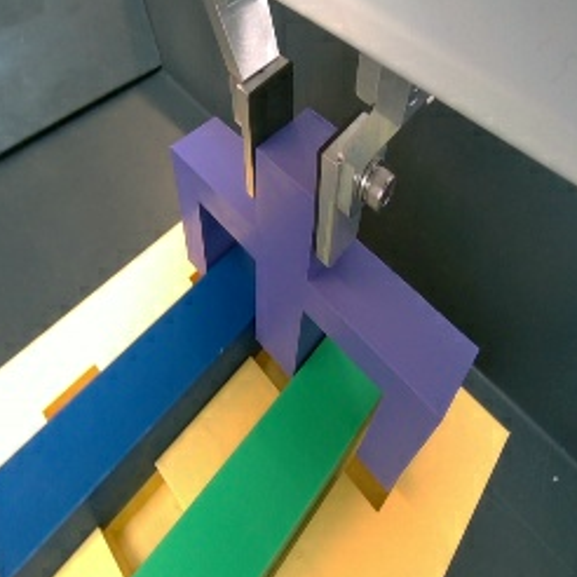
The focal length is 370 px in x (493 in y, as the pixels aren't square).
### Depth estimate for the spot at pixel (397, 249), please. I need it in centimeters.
30.7 cm from the camera.

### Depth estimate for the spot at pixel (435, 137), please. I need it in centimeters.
25.7 cm from the camera.

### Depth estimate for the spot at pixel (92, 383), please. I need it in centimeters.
18.1 cm from the camera.

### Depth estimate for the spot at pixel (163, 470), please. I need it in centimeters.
19.0 cm from the camera.

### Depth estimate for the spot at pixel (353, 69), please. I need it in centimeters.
27.6 cm from the camera.

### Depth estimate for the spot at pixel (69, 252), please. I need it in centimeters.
31.8 cm from the camera.

